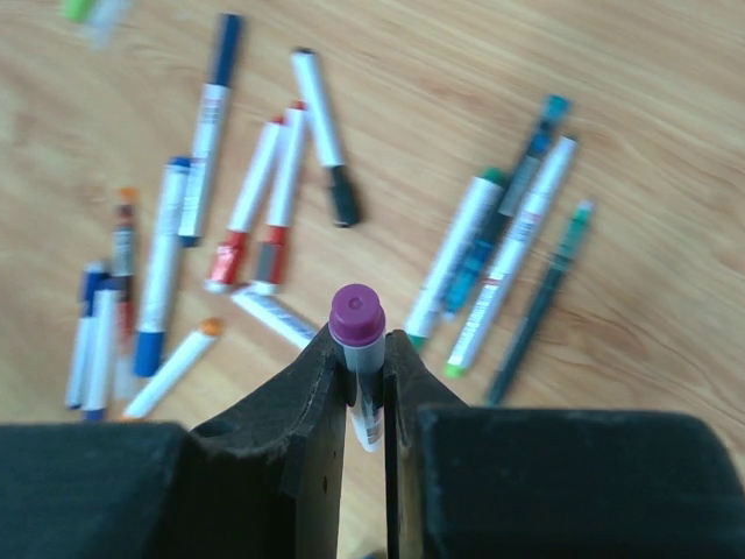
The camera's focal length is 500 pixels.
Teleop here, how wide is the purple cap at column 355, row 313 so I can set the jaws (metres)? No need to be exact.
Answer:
Approximately 0.01 metres.
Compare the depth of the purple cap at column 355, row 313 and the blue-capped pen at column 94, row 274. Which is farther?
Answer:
The blue-capped pen.
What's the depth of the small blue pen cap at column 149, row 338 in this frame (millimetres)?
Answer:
Approximately 319 millimetres.
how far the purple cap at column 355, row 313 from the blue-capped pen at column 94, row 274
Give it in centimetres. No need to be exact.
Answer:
Approximately 30 centimetres.
